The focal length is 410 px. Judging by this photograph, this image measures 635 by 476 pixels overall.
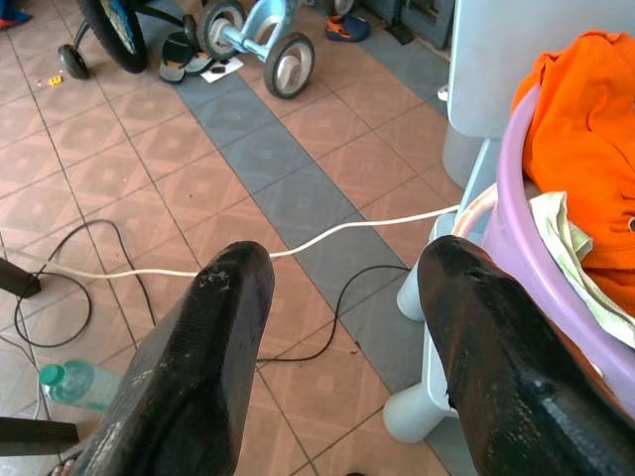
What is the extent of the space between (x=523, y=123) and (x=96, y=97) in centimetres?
131.4

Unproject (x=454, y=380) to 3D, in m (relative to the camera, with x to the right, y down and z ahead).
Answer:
(0.029, 0.031, 0.085)

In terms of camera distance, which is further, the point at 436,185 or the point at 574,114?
the point at 436,185

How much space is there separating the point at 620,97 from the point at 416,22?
1.126m

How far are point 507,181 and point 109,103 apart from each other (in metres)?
1.283

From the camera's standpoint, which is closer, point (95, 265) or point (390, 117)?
point (95, 265)

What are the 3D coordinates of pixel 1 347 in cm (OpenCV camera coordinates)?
(-70.9, 25.1, 89.1)

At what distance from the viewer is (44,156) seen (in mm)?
1141

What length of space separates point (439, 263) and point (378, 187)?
96.3 centimetres

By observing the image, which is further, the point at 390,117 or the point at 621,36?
the point at 390,117

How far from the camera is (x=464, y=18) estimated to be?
366mm

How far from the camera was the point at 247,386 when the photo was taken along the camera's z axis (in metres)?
0.080

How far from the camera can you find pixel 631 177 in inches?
9.84

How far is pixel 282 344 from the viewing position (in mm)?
870

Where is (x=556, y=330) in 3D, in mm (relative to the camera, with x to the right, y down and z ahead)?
(38, 15, 63)

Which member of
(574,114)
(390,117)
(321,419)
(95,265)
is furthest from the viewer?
(390,117)

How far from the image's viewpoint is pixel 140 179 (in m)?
1.088

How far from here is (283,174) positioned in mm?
1070

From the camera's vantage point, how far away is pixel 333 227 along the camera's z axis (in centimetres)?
99.1

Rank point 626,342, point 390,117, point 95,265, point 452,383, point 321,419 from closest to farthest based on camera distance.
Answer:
point 452,383 → point 626,342 → point 321,419 → point 95,265 → point 390,117

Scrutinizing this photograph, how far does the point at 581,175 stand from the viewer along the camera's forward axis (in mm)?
254

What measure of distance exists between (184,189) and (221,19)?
55.7cm

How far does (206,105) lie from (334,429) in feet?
3.136
